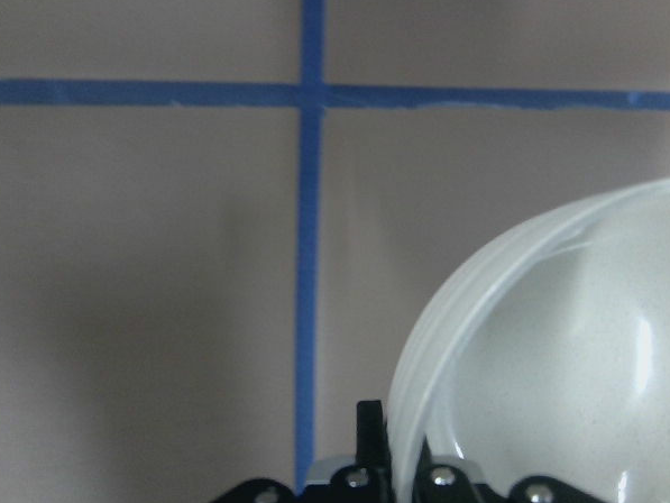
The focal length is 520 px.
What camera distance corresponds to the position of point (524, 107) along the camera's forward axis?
25.0 centimetres

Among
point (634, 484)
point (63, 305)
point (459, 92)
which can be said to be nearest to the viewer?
point (634, 484)

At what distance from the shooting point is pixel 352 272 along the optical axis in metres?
0.247

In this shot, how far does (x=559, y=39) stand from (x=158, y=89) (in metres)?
0.186

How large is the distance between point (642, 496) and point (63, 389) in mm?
238

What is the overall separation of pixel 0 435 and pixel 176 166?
0.138 meters

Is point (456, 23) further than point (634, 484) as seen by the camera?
Yes

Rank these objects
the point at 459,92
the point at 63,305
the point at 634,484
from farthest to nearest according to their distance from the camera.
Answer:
the point at 459,92, the point at 63,305, the point at 634,484

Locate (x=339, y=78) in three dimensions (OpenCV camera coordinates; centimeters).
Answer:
(0.2, -7.6, 22.6)

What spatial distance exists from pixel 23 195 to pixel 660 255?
240 mm

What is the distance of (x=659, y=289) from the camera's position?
18.8cm

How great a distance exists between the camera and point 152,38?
0.206 meters

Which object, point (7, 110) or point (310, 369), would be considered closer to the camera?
point (7, 110)

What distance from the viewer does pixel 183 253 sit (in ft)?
0.742

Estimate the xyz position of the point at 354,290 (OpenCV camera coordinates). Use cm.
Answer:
(0.9, 1.9, 24.9)

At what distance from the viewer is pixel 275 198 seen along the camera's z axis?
0.230 metres

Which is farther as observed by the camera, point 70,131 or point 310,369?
point 310,369

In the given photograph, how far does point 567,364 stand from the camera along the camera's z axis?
20.0 centimetres

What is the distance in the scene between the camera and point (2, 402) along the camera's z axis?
0.222 meters

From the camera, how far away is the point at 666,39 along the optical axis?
261mm

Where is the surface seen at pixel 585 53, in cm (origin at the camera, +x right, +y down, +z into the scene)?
(12.3, -9.7, 25.2)

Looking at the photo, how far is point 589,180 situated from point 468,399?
5.61 inches

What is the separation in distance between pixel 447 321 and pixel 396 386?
0.082 ft
